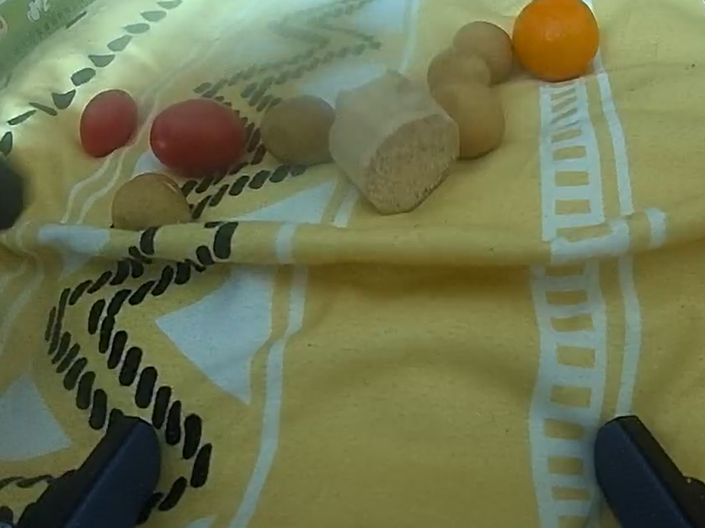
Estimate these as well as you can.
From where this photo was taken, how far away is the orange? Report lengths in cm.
16.4 cm
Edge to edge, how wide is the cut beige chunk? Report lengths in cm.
3.1 cm
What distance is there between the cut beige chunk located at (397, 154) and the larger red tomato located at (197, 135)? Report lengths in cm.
7.0 cm
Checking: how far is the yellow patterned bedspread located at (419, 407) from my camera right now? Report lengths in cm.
10.1 cm
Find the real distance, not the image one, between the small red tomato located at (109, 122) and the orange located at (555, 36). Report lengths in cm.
17.5 cm
